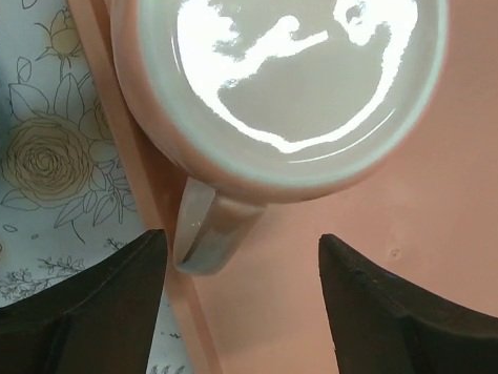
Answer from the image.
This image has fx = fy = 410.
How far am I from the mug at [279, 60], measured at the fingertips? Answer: 7.7 cm
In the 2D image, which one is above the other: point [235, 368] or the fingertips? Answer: the fingertips
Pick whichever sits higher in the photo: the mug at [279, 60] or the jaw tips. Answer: the mug at [279, 60]
